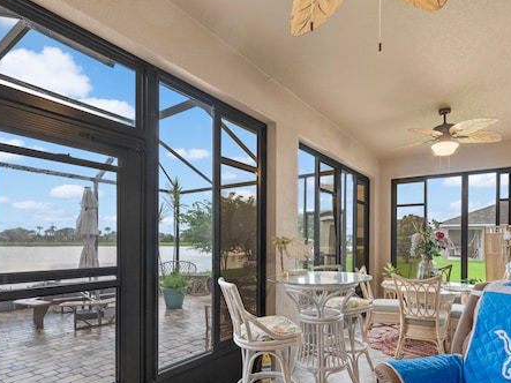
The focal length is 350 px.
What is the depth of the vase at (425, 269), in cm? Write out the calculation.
Edges: (425, 256), (425, 279)
True size ≈ 27.4 cm
Size in pixels = 279 - 256 = 23 px
Depth = focal length * true size / size in pixels = 350 * 27.4 / 23 = 417.0 cm
